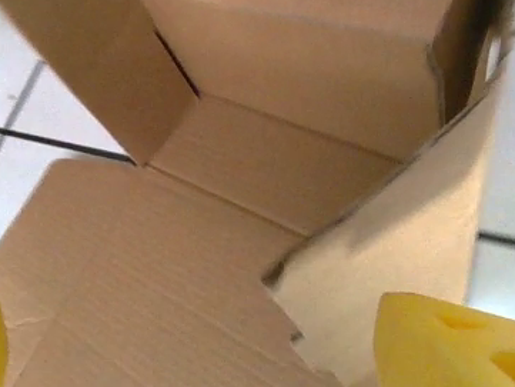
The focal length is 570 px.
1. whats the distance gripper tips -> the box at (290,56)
0.144 m
